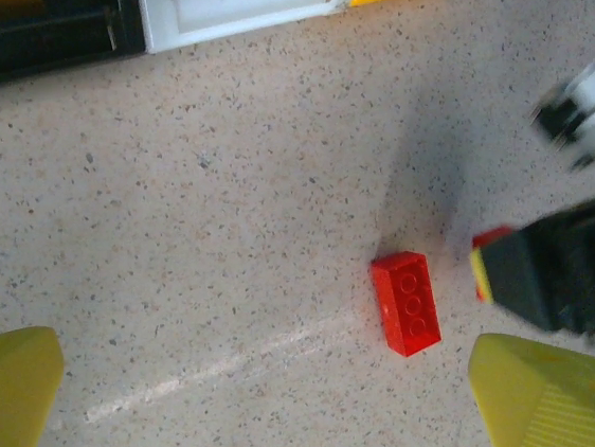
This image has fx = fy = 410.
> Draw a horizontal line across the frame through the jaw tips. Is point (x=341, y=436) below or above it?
In the frame, point (x=341, y=436) is below the jaw tips.
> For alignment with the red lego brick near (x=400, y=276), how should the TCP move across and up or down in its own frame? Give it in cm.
You'd move 9.0 cm to the right and 9.6 cm down.
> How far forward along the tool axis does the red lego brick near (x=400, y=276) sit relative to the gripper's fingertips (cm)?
15.5 cm.
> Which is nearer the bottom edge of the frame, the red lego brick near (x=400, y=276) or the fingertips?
The fingertips are closer to the bottom edge than the red lego brick near (x=400, y=276).
